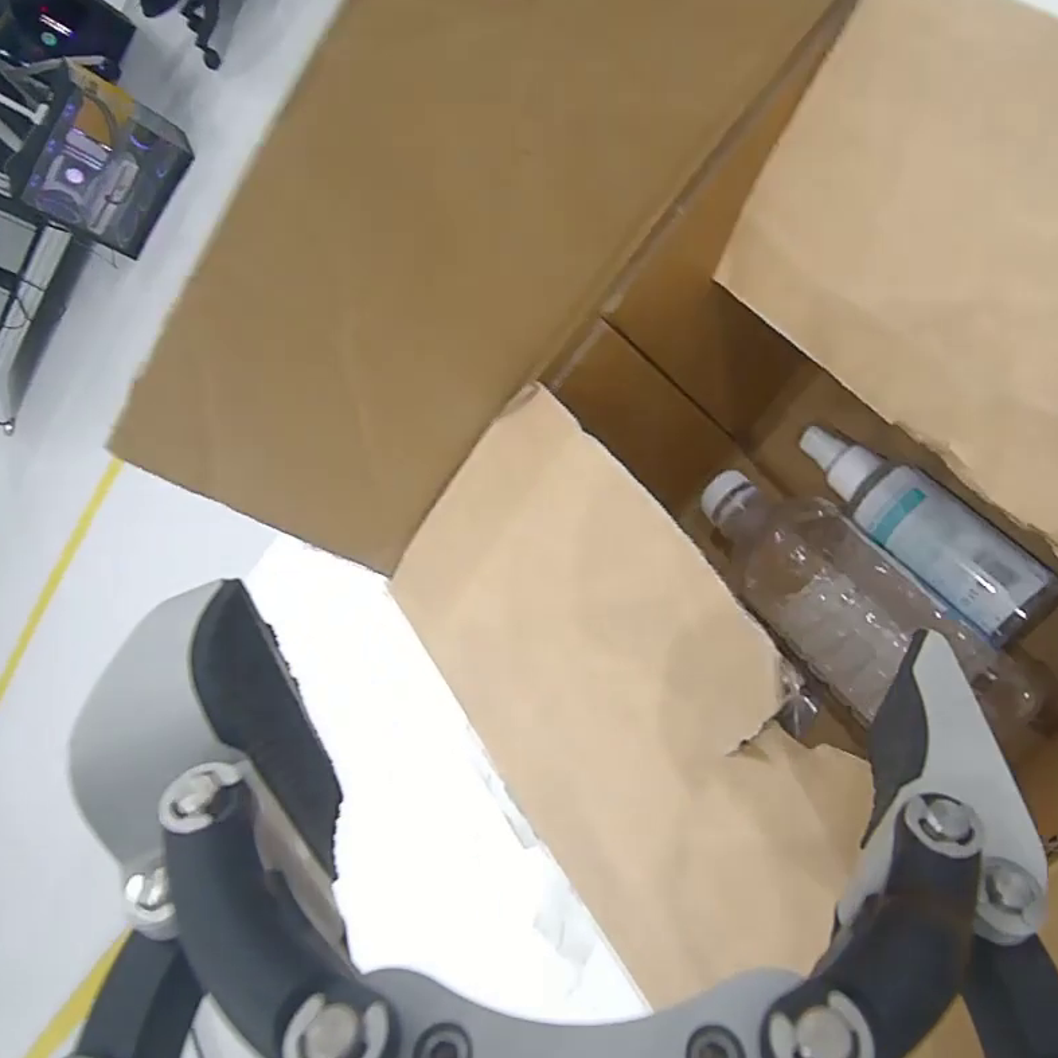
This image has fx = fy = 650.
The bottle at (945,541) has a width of 3.8 cm.
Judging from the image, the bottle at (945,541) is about 14.8 cm long.
